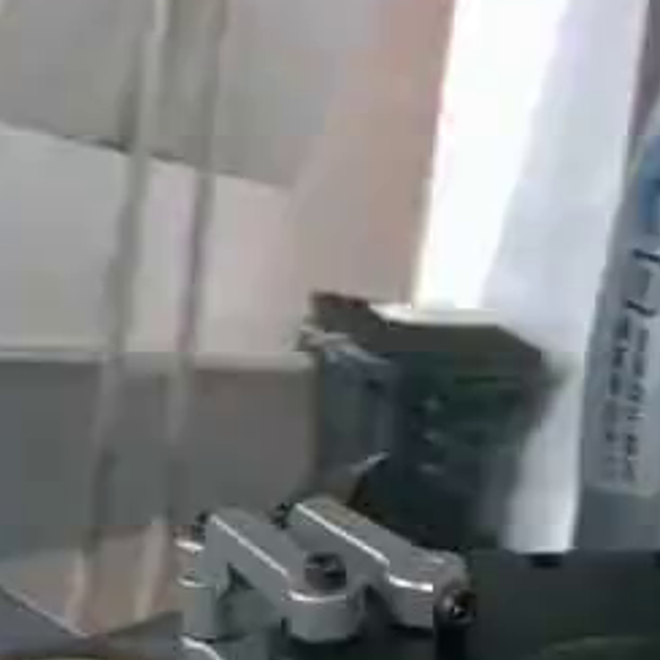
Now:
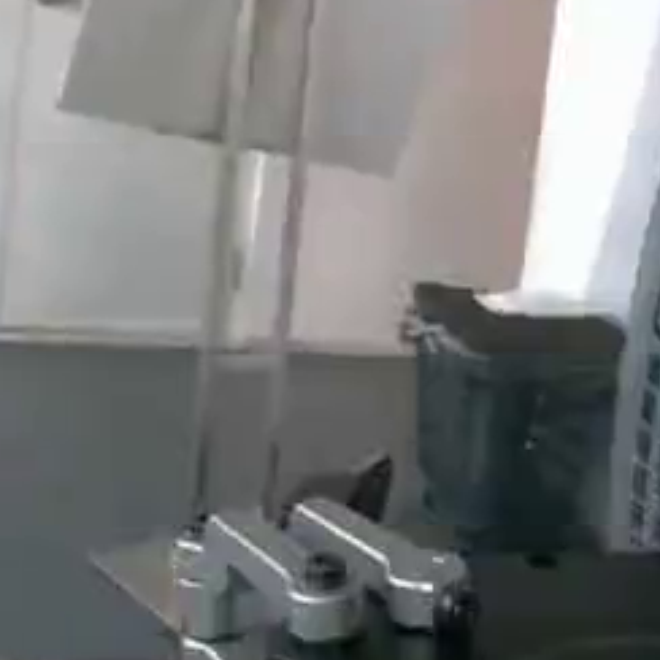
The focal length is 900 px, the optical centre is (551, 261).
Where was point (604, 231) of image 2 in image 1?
[496, 245]
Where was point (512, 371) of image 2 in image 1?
[411, 379]
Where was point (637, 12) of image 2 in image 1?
[529, 39]
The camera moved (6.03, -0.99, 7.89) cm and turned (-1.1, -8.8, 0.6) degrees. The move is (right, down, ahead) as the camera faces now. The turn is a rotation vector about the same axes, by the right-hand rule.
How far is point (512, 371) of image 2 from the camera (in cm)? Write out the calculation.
Match in image 1: (411, 379)
Lens distortion: small
With the camera's turn undone = (411, 379) rotated by (1.1, 8.8, -0.6) degrees = (552, 361)
Parallax in x = 552 - 512 = 40 px
Pixels from centre = 552 - 551 = 1 px
Depth = (focal length * move right - pixels from centre * move ahead) / parallax = (900 * 6.03 - 1 * 7.89) / 40 = (5427 - 7.89) / 40 = 5419.11 / 40 = 135.5 cm
